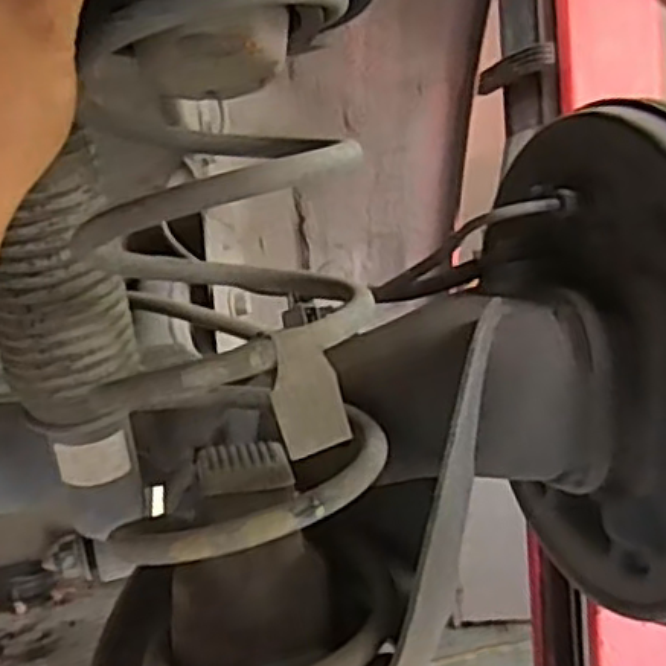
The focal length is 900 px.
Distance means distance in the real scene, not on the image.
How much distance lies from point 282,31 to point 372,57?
0.42 metres

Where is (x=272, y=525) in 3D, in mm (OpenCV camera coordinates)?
(-22, 71, 329)

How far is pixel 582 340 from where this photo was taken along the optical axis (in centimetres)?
37.2

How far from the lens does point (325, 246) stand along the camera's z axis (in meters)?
0.80

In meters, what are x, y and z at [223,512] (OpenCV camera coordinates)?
(-0.044, 0.072, 0.361)

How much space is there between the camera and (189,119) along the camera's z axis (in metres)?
0.64

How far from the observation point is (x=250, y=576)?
1.140 feet

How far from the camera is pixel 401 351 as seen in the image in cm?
40.8

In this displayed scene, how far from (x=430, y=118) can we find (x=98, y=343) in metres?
0.44

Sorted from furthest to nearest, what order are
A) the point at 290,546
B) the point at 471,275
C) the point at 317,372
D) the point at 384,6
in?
the point at 384,6
the point at 471,275
the point at 290,546
the point at 317,372

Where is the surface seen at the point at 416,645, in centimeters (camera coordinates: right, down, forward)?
(3.3, 12.4, 35.4)

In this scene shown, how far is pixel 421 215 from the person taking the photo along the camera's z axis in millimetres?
809

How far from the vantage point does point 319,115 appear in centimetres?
78.3

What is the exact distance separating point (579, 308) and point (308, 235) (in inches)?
17.87

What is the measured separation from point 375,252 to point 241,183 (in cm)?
49.4

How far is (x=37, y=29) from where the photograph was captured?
26.7cm

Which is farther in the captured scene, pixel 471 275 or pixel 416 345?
pixel 471 275

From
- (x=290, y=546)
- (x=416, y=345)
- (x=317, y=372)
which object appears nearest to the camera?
(x=317, y=372)

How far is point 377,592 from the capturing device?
1.279 feet

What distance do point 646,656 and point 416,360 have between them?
1365 mm

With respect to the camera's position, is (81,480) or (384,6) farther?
(384,6)

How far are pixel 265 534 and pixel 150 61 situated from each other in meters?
0.19

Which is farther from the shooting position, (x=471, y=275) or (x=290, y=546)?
(x=471, y=275)
